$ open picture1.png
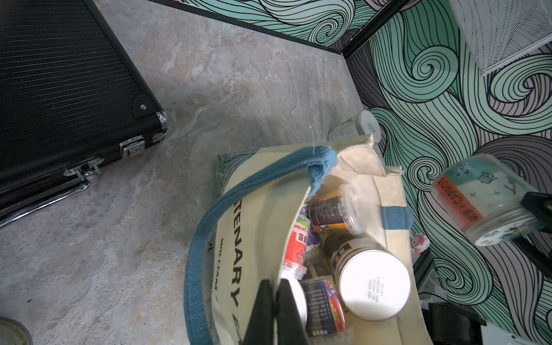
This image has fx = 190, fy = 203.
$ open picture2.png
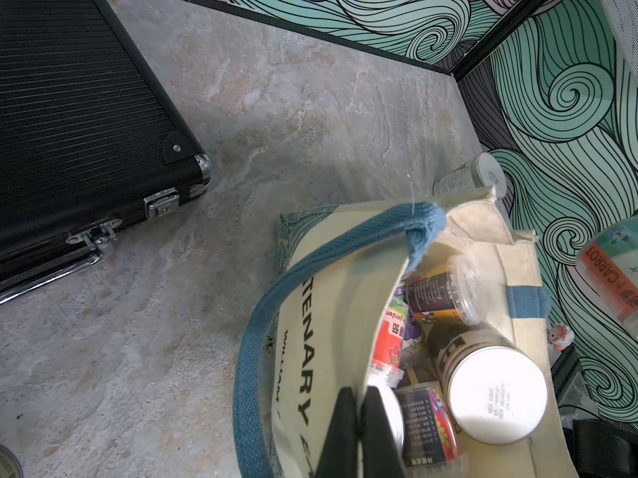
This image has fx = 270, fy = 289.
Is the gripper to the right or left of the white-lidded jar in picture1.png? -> left
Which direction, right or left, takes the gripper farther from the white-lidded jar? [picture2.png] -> left
